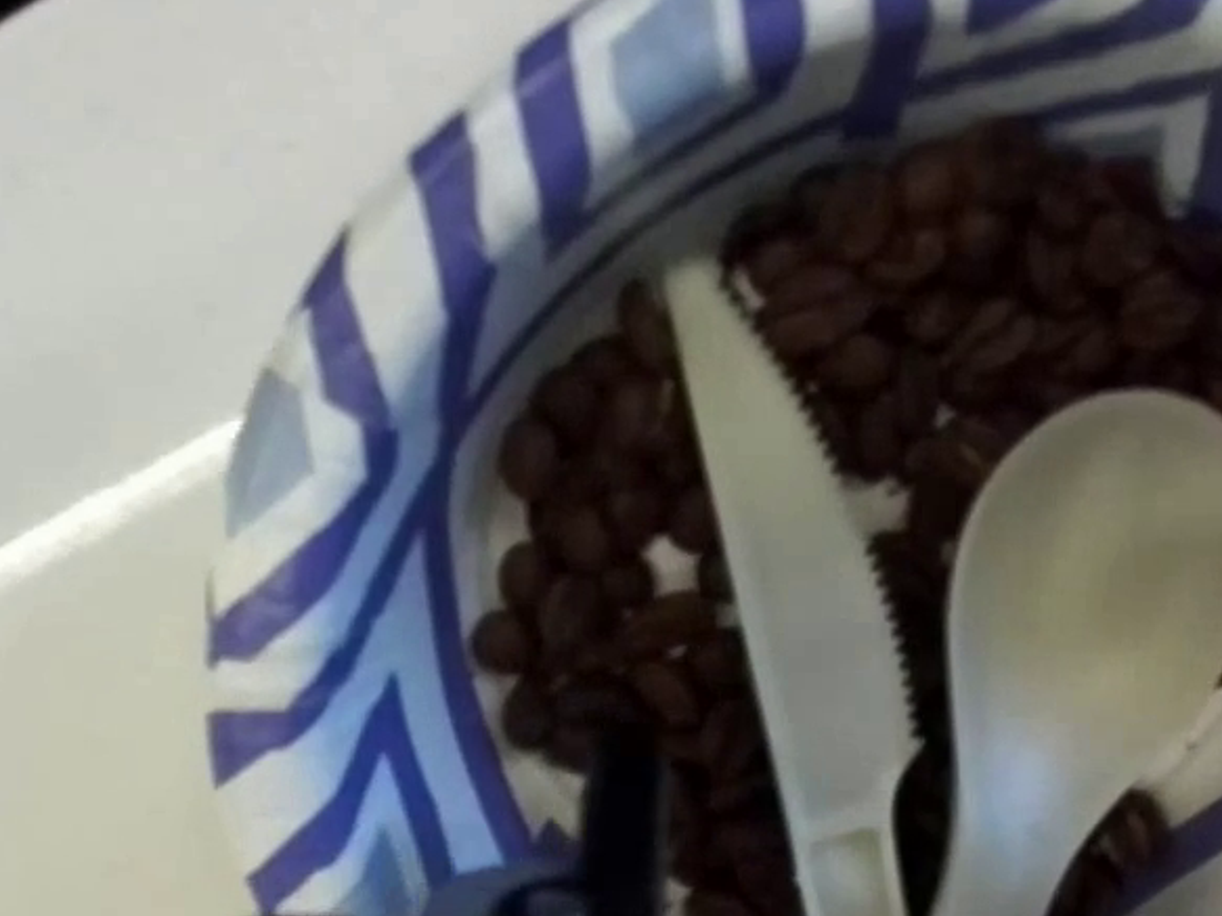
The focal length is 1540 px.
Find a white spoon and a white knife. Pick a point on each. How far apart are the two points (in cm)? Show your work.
White spoon: pixel (1111, 548), depth ≈ 17.5 cm
White knife: pixel (814, 611), depth ≈ 17.2 cm
Gap across the image ≈ 3.5 cm
Depth gap = 17.5 - 17.2 = 0.3 cm
Total distance = sqrt(gap across the image^2 + depth gap^2) = sqrt(3.5^2 + 0.3^2) = 3.5 cm
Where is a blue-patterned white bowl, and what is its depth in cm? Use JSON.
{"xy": [898, 13], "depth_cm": 13.0}
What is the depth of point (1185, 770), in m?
0.199
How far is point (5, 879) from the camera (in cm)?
19.6
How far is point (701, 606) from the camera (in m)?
0.183
